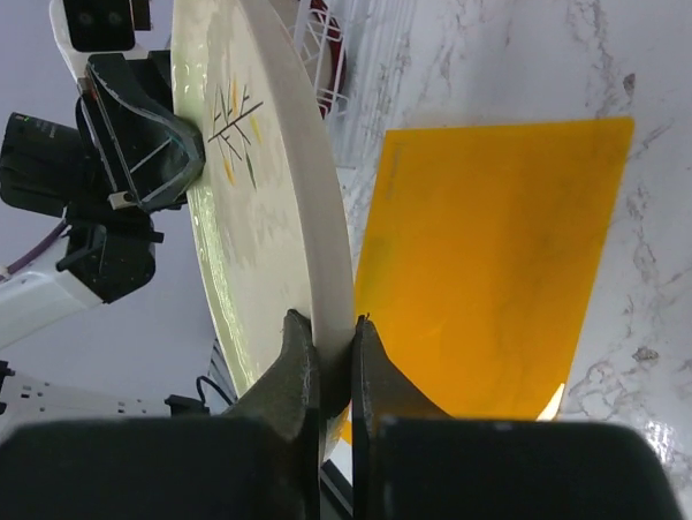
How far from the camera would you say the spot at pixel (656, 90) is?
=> Maybe 26 cm.
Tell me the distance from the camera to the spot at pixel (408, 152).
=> Looks like 42 cm.
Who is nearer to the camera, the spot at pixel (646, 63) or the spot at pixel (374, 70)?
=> The spot at pixel (646, 63) is nearer.
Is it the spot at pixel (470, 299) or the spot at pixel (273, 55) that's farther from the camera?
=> the spot at pixel (470, 299)
